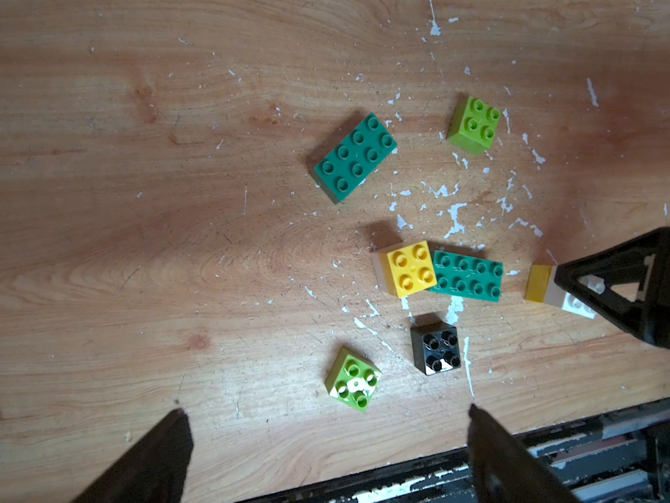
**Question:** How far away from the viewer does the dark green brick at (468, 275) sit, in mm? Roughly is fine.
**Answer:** roughly 258 millimetres

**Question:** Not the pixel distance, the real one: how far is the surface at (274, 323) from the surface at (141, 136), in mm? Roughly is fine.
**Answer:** roughly 161 millimetres

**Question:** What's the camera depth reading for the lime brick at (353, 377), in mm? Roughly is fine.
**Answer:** roughly 231 millimetres

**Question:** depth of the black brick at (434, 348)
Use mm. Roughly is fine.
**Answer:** roughly 247 millimetres

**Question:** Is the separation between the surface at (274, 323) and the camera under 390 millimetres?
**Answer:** yes

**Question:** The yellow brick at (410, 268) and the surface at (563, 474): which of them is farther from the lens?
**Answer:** the surface at (563, 474)

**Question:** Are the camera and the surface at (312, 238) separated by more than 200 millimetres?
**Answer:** yes

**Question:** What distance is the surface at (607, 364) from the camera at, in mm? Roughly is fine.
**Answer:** roughly 314 millimetres

